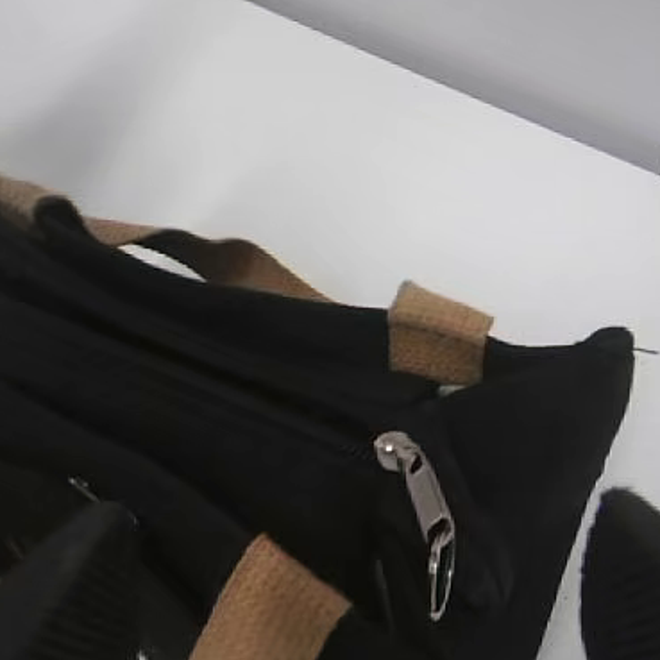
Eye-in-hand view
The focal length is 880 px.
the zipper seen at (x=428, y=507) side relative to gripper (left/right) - Right.
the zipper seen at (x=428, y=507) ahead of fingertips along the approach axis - 7.1 cm.
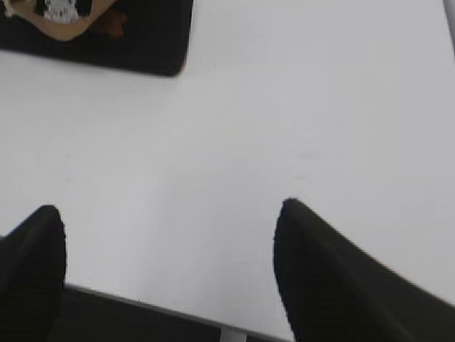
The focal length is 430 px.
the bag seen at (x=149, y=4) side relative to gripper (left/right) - Left.
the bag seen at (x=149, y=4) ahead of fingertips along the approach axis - 31.4 cm.
